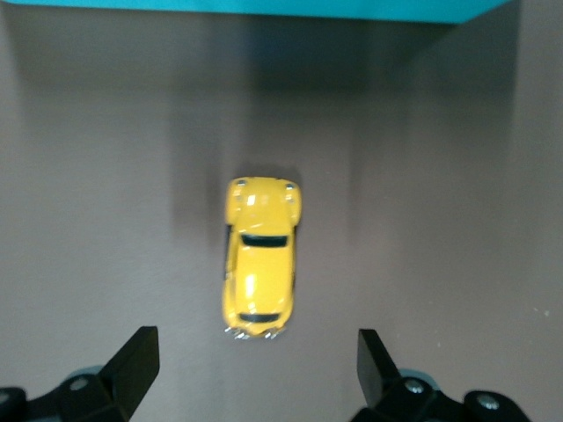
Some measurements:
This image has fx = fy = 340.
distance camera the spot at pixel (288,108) 0.224 m
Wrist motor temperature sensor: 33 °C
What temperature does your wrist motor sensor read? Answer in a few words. 33 °C
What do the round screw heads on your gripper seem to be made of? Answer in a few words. Shiny metal
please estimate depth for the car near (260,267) 0.200 m
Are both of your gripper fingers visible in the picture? Yes, both of my gripper fingers are visible.
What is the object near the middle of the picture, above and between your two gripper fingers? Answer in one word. Car
